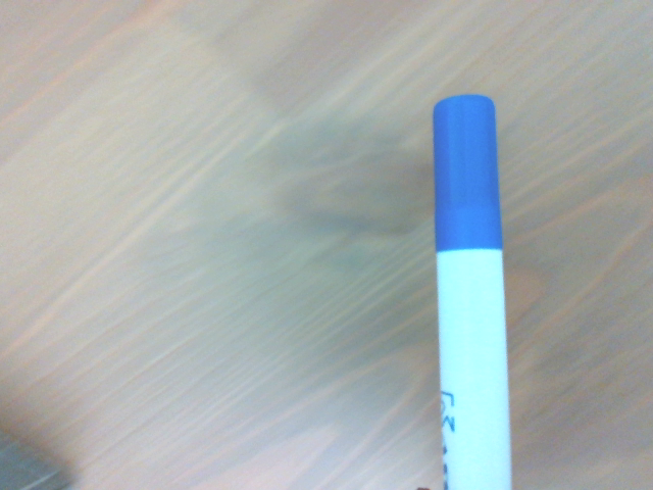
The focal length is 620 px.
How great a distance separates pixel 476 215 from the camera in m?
0.101

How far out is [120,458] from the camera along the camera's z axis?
14.6 cm

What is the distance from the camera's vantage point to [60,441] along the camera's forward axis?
0.146 meters
